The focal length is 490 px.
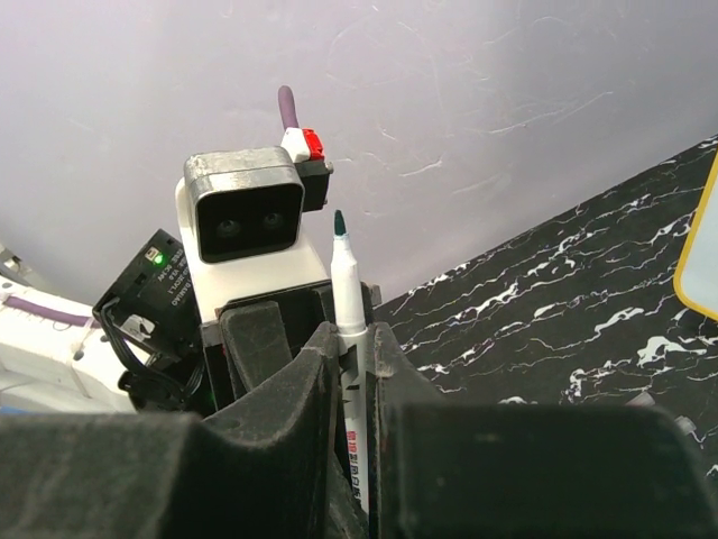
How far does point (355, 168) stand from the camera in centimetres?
63.9

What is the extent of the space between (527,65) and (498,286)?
27.4 centimetres

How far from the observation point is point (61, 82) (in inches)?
21.93

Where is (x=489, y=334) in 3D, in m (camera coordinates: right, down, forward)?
(0.156, 0.077, 0.574)

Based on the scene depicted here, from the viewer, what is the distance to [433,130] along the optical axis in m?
0.62

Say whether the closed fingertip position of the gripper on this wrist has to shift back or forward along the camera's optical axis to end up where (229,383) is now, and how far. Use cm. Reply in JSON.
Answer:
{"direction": "forward", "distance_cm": 5.2}

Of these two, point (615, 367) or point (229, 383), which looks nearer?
point (229, 383)

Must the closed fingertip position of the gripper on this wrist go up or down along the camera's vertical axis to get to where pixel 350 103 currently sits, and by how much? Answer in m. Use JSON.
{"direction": "up", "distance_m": 0.220}

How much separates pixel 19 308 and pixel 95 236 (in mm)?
333

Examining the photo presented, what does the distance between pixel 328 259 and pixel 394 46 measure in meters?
0.30

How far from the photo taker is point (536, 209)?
0.68 m

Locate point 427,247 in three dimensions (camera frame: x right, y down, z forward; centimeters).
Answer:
(10.2, -3.2, 71.6)

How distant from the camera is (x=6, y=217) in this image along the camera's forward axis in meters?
0.64

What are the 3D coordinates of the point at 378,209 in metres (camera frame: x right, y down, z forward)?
(0.028, -0.083, 0.675)

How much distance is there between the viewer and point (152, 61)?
1.808 ft

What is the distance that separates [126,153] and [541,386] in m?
0.55

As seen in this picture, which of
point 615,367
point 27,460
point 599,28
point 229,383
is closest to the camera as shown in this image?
point 27,460

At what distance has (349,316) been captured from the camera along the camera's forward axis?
0.14 metres

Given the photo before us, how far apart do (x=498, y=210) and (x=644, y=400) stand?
1.112ft

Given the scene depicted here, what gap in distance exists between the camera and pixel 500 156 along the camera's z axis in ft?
2.12

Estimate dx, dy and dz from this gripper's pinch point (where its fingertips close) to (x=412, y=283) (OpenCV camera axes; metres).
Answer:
(0.082, 0.002, 0.576)

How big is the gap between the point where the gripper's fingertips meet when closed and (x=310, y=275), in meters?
0.07

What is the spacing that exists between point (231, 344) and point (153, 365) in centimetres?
13.9

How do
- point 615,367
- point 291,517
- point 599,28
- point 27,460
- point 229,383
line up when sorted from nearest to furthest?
point 27,460 → point 291,517 → point 229,383 → point 615,367 → point 599,28

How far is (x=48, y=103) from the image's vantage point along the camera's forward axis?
0.57m

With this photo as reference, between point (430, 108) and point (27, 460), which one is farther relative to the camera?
point (430, 108)

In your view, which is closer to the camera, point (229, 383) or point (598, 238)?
point (229, 383)
